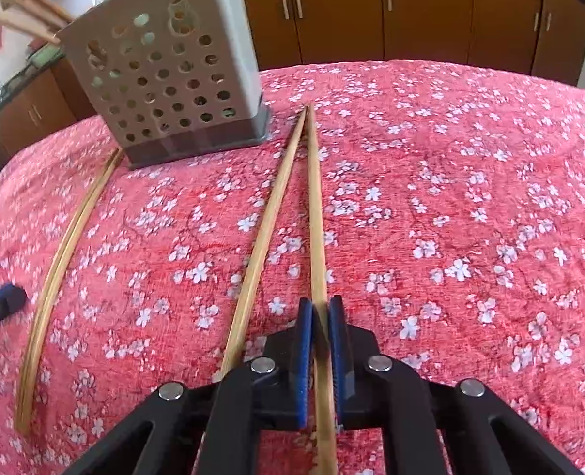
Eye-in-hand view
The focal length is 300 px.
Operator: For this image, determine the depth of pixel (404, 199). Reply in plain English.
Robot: 15.8 cm from the camera.
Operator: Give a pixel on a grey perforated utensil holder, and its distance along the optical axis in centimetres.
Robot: (166, 77), 16.7 cm
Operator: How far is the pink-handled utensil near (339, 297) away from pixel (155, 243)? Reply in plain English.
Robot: I don't see a pink-handled utensil.
